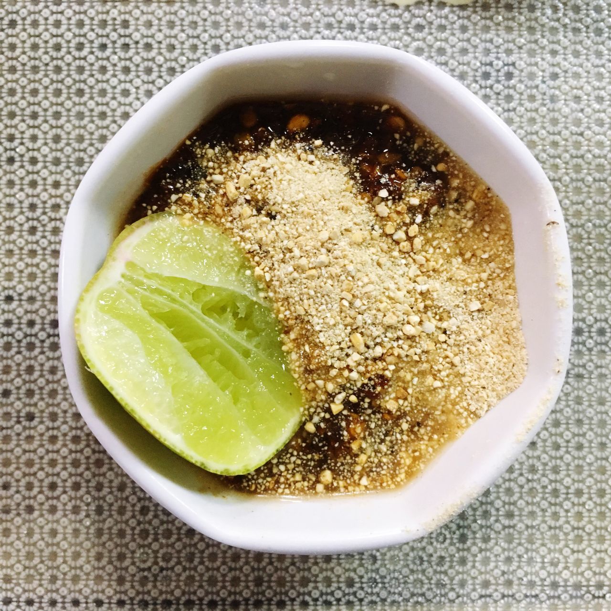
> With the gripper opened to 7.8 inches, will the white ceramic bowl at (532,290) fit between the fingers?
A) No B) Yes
B) Yes
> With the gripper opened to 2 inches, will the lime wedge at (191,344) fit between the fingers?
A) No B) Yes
B) Yes
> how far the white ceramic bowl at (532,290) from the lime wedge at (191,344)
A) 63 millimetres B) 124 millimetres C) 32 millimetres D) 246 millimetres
A) 63 millimetres
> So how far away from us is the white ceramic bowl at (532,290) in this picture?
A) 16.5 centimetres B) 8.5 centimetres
A) 16.5 centimetres
